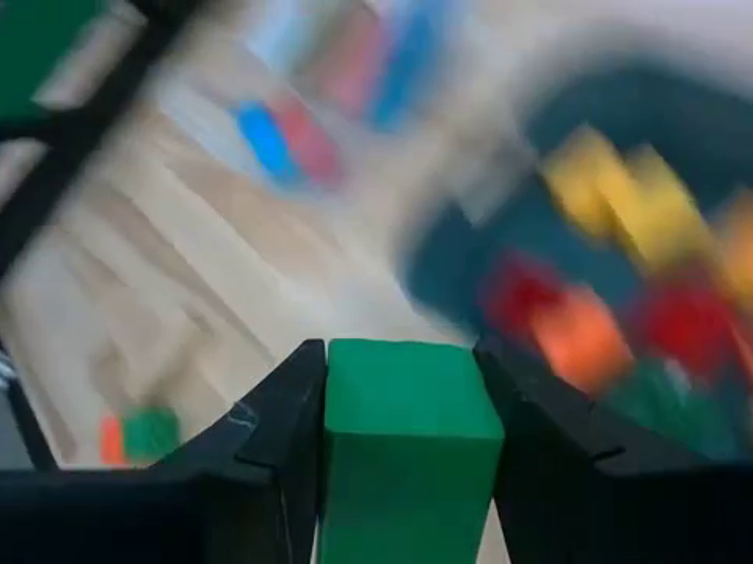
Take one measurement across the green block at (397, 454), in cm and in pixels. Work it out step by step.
Physical span ≈ 2.8 cm
Endpoints: (325, 451), (497, 459)
Apparent span = √((497 - 325)² + (459 - 451)²) = 172 px
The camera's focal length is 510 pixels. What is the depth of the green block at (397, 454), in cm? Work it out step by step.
Distance from the camera = focal length · physical span / apparent span = 510 · 2.8 / 172 = 8.3 cm
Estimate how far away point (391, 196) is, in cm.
33.7
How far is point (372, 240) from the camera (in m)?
0.332
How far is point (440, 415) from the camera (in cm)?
8.4
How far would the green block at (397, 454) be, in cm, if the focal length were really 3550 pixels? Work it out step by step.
Distance from the camera = focal length · physical span / apparent span = 3550 · 2.8 / 172 = 57.8 cm
